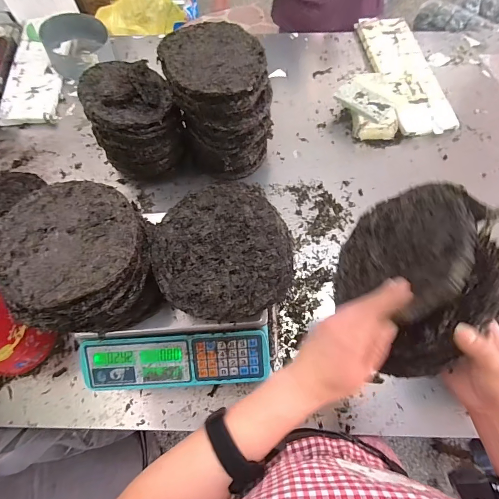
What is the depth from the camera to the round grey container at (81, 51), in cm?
99.2
